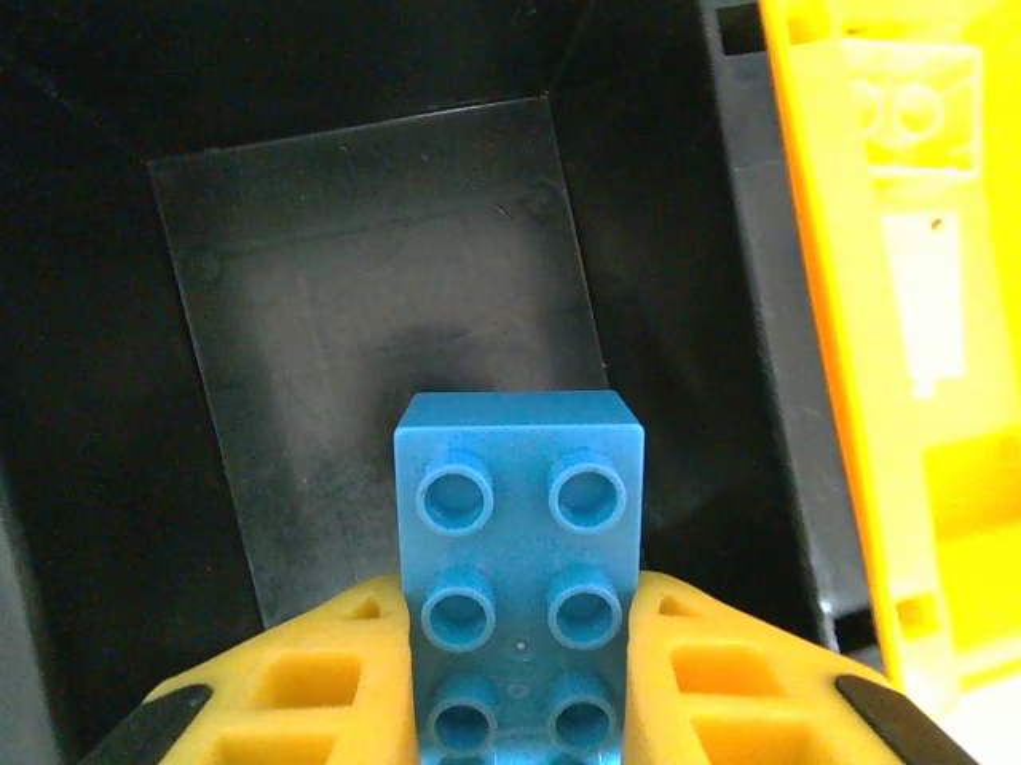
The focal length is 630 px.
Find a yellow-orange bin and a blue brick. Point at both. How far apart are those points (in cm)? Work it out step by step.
Yellow-orange bin: at (894, 321), depth: about 9.0 cm
Blue brick: at (517, 494), depth: about 8.4 cm
Difference in the image plane: about 6.0 cm
Depth difference = 9.0 - 8.4 = 0.6 cm
Straight-line distance = sqrt(difference in the image plane^2 + depth difference^2) = sqrt(6.0^2 + 0.6^2) = 6.0 cm
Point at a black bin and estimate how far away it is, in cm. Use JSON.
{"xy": [367, 287], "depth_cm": 15.4}
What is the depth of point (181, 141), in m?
0.141
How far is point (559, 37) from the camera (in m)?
0.133
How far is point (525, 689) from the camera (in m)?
0.089
